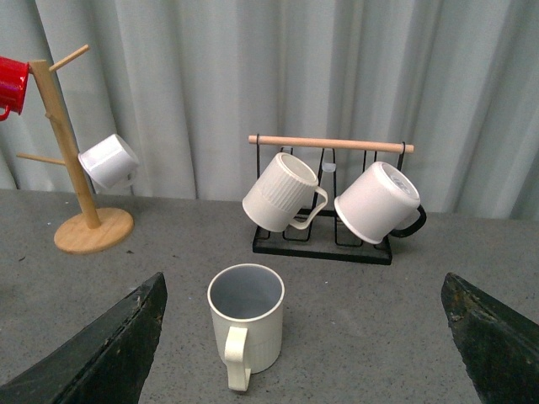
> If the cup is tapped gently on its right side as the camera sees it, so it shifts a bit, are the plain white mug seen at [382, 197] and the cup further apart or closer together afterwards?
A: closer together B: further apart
B
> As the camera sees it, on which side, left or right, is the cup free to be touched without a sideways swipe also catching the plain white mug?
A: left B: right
A
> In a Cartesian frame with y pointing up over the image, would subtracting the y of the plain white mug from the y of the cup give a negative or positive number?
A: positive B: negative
B
